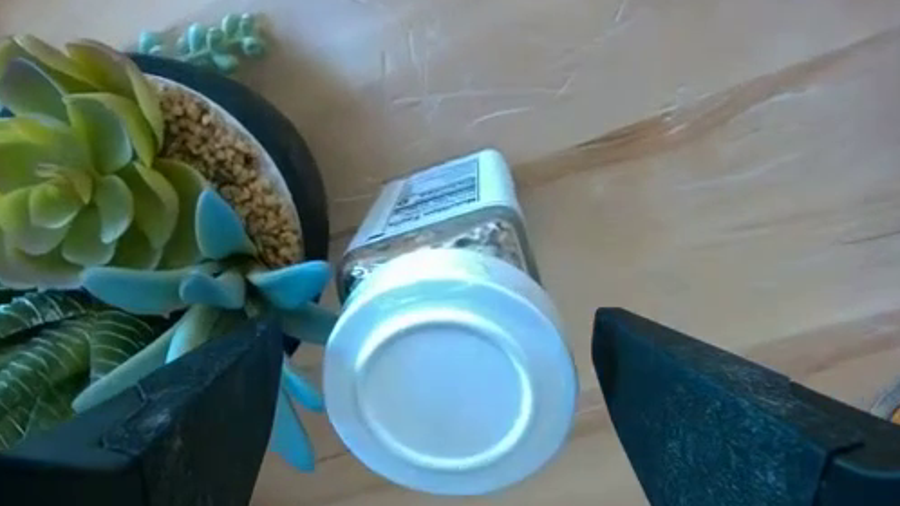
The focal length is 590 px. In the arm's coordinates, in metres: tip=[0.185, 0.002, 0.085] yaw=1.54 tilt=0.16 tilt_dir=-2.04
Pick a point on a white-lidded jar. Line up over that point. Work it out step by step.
White-lidded jar: at (449, 362)
Spot straight below the gripper: (430, 334)
Error right in the picture ≈ 0.003 m
Error up in the picture ≈ 0.000 m
Picture right, in the arm's axes = (cos(yaw), sin(yaw)) = (cos(1.54), sin(1.54)) = (0.031, 1.000)
Picture up, in the arm's axes = (-sin(yaw), cos(yaw)) = (-1.000, 0.031)
Move = error right × picture right + error up × picture up = 0.003 × (0.031, 1.000) + 0.000 × (-1.000, 0.031) = (0.000, 0.003) m
Goal = tip + move = (0.185, 0.002) + (0.000, 0.003) = (0.185, 0.005) m
Distance to move = √(0.000² + 0.003²) = 0.003 m
Lined up already (within 0.02 m)? 0.003 < 0.02, so yes
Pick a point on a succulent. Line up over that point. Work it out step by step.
Succulent: at (91, 147)
Spot straight below the gripper: (430, 334)
Error right in the picture ≈ -0.077 m
Error up in the picture ≈ 0.031 m
Picture right, in the arm's axes = (cos(yaw), sin(yaw)) = (cos(1.54), sin(1.54)) = (0.031, 1.000)
Picture up, in the arm's axes = (-sin(yaw), cos(yaw)) = (-1.000, 0.031)
Move = error right × picture right + error up × picture up = -0.077 × (0.031, 1.000) + 0.031 × (-1.000, 0.031) = (-0.033, -0.076) m
Goal = tip + move = (0.185, 0.002) + (-0.033, -0.076) = (0.152, -0.074) m
Distance to move = √((-0.033)² + (-0.076)²) = 0.083 m
Lined up already (within 0.02 m)? 0.083 ≥ 0.02, so no
